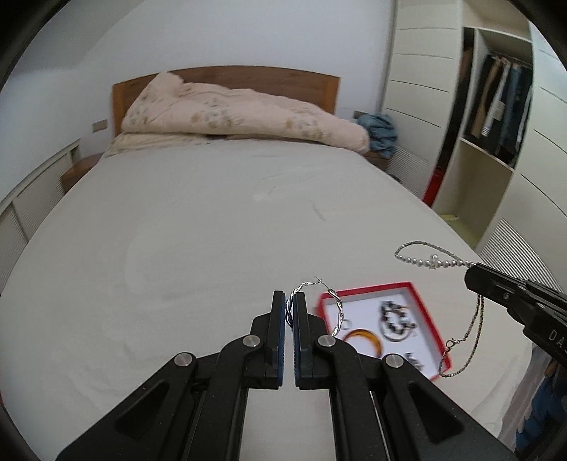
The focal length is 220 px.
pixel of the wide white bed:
<198, 240>
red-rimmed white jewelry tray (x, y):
<431, 321>
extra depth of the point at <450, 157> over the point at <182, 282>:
0.744 m
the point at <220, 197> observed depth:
0.610 m
